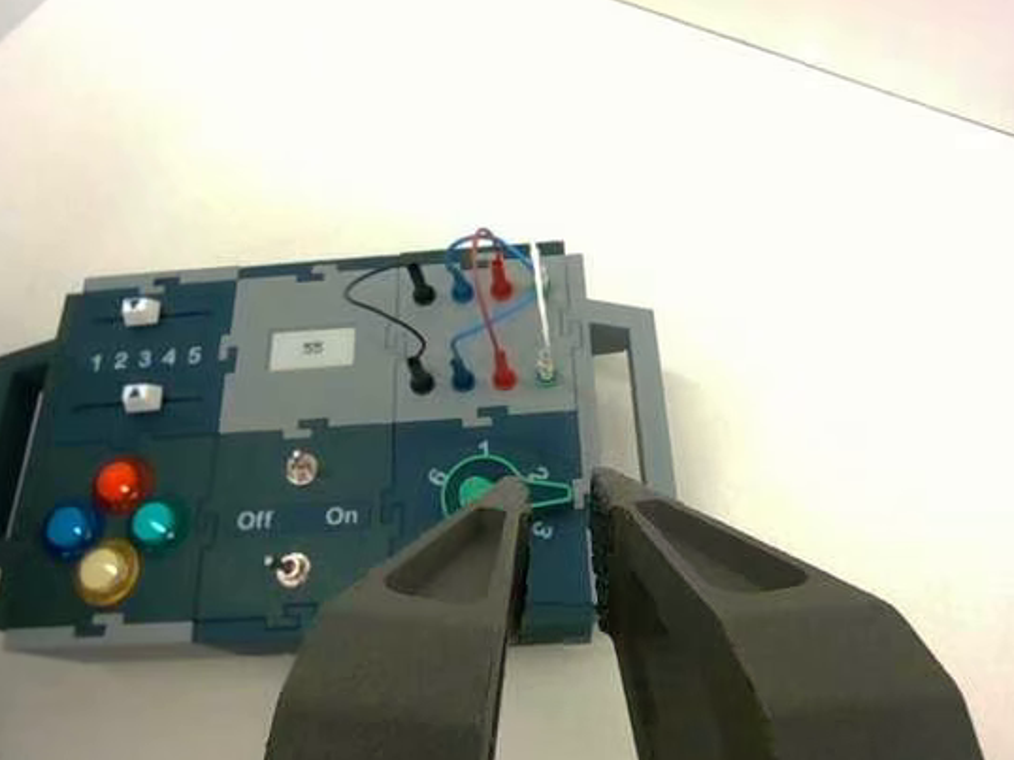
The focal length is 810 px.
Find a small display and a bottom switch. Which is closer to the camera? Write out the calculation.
Small display: pixel (325, 351), depth ≈ 46.0 cm
Bottom switch: pixel (289, 568), depth ≈ 40.2 cm
Compare the depths: 40.2 < 46.0
Closer to the camera: bottom switch
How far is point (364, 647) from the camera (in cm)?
7.5
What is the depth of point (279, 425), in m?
0.44
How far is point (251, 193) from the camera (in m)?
0.63
